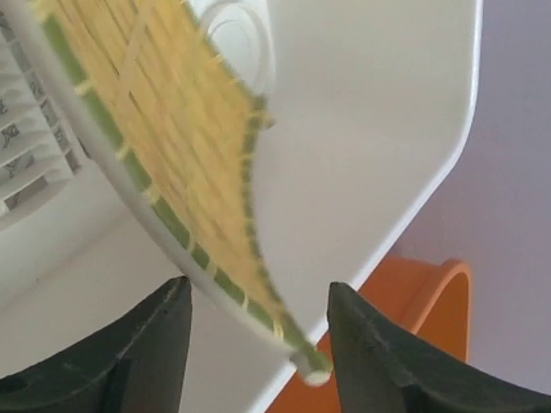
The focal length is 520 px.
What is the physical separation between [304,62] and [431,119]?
10.4cm

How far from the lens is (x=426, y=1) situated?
0.30 meters

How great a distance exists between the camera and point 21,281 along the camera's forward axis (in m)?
0.27

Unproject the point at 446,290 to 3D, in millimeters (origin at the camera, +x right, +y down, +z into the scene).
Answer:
(148, 73, 444)

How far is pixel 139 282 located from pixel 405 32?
21.8 cm

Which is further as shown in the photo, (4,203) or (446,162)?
(446,162)

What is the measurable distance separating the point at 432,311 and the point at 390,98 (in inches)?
9.04

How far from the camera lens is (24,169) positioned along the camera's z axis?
256 mm

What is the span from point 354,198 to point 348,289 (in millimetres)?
161

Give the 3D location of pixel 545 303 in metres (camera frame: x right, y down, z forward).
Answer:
(0.248, 0.090, 0.471)

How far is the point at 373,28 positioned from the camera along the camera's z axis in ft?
1.09

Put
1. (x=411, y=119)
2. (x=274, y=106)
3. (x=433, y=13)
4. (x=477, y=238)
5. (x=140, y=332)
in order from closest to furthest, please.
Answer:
(x=140, y=332)
(x=433, y=13)
(x=411, y=119)
(x=274, y=106)
(x=477, y=238)

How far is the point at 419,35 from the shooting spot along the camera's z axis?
318mm

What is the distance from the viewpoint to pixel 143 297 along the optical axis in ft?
0.86

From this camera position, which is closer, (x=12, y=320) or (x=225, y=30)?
(x=12, y=320)

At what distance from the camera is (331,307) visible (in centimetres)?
14.3

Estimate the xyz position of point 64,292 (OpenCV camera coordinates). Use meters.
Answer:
(-0.113, 0.046, 0.270)

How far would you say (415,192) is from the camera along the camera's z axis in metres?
0.29

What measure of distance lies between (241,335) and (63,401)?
0.17m

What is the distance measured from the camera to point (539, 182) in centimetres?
41.2

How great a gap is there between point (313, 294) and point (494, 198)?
27.1cm

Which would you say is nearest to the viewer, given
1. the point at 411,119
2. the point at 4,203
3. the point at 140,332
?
the point at 140,332

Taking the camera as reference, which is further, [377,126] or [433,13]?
[377,126]
